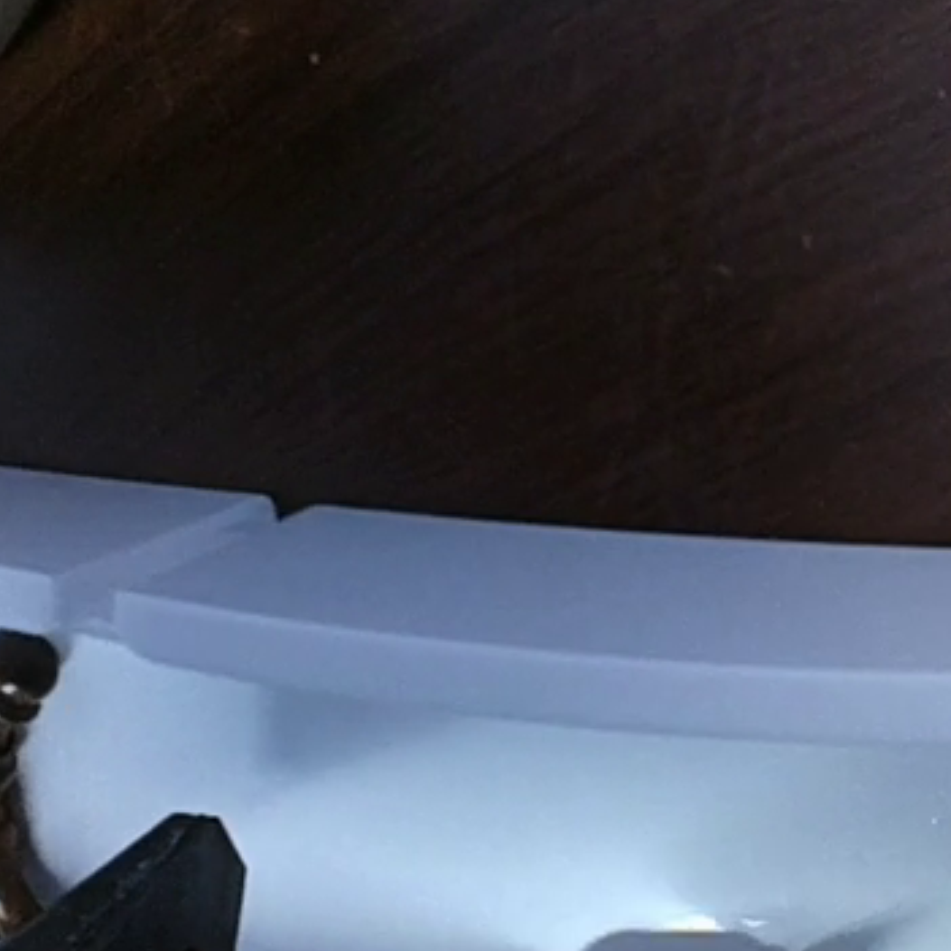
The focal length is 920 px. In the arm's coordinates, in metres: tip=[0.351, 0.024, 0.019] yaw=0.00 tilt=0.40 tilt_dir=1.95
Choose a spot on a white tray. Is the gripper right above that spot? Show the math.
White tray: at (526, 773)
Spot straight below the gripper: (623, 852)
Offset right in the picture ≈ -0.011 m
Offset up in the picture ≈ 0.011 m
Picture right, in the arm's axes = (cos(yaw), sin(yaw)) = (cos(0.00), sin(0.00)) = (1.000, 0.000)
Picture up, in the arm's axes = (-sin(yaw), cos(yaw)) = (0.000, 1.000)
Move = offset right · picture right + offset up · picture up = -0.011 · (1.000, 0.000) + 0.011 · (0.000, 1.000) = (-0.011, 0.011) m
Target = tip + move = (0.351, 0.024) + (-0.011, 0.011) = (0.340, 0.035) m
Distance to move = √((-0.011)² + 0.011²) = 0.016 m
Lined up (within 0.02 m)? 0.016 < 0.02, so yes
